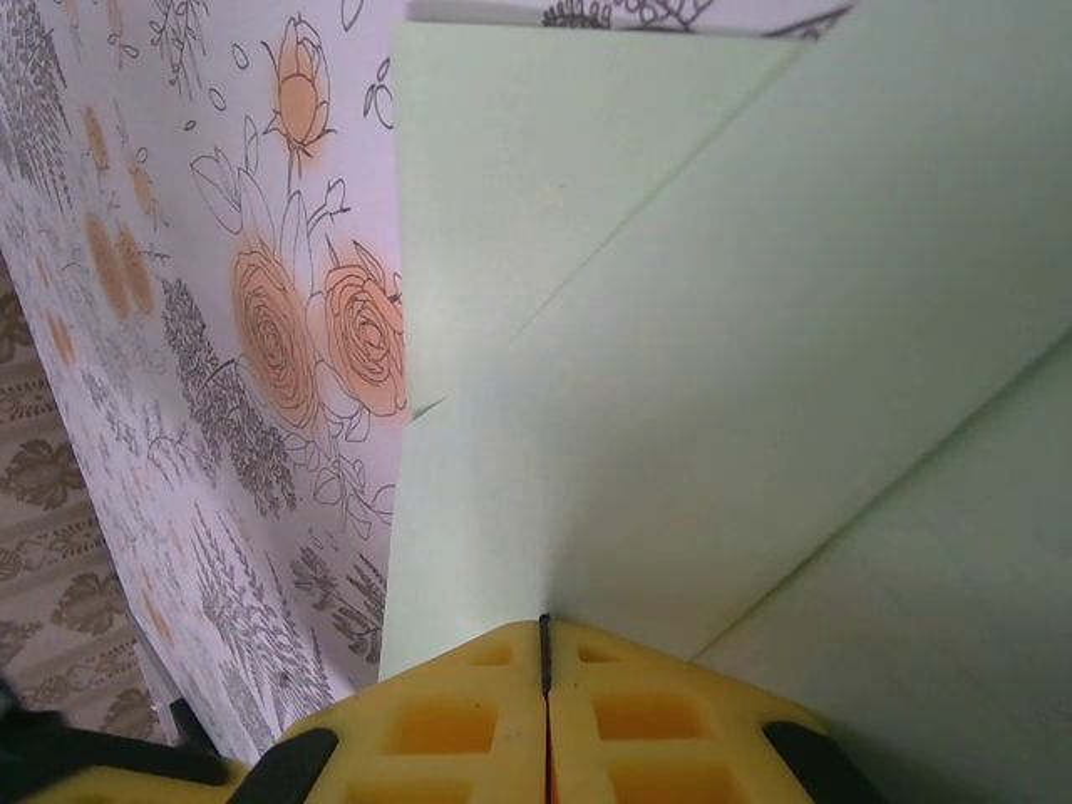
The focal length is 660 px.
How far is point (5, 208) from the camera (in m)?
0.399
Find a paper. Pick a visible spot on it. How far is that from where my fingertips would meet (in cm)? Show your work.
Where the fingertips would meet: pixel (549, 650), depth ~ 9.3 cm
Paper: pixel (850, 268), depth ~ 5.0 cm
Ahead = object depth - fingertip depth = 5.0 - 9.3 = -4.3 cm
Right of the fingertips ~ 2.2 cm
Down from the fingertips ~ -4.6 cm
Distance = sqrt(ahead**2 + right**2 + down**2) = sqrt((-4.3)**2 + 2.2**2 + (-4.6)**2) = 6.7 cm
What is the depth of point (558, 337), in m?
0.075
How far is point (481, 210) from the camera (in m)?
0.077
